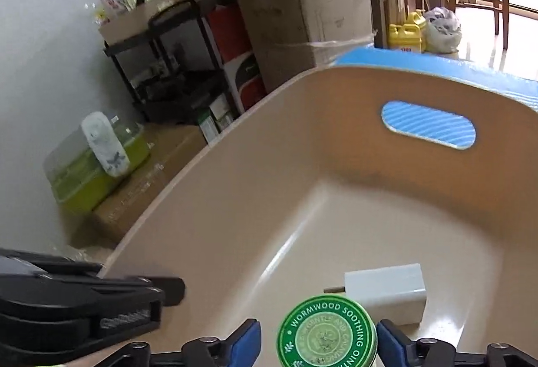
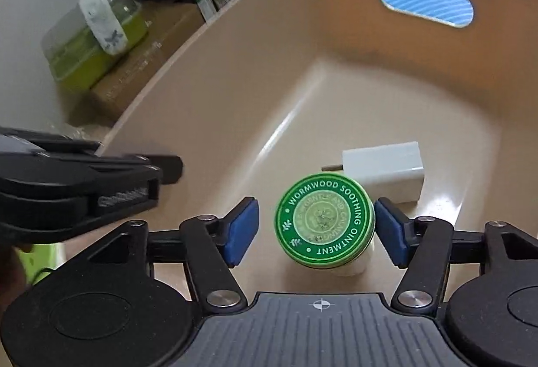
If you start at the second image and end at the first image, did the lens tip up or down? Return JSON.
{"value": "up"}
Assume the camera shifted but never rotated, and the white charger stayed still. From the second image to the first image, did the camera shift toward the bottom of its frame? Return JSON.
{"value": "no"}
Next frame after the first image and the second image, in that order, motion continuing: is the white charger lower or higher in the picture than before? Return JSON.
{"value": "higher"}
